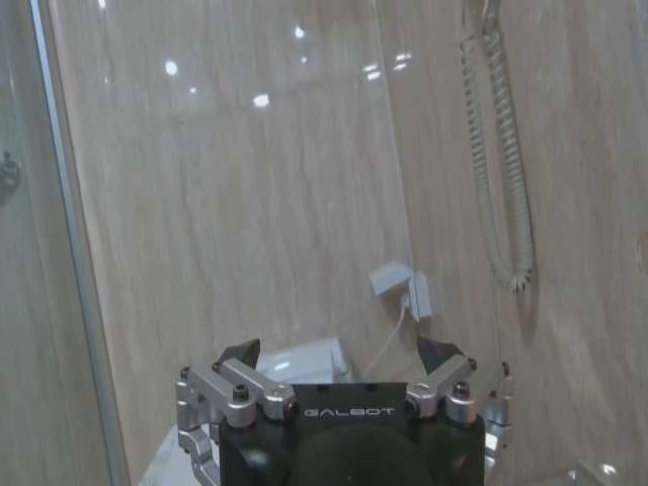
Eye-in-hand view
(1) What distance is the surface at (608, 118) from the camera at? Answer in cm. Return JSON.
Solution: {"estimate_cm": 26.3}
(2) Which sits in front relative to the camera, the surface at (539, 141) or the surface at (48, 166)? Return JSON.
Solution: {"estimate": "surface at (539, 141)"}
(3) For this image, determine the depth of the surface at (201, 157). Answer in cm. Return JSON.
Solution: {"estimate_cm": 107.0}
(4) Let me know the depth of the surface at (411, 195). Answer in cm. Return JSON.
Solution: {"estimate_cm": 93.5}
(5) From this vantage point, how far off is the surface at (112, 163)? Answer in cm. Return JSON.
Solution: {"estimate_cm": 107.2}
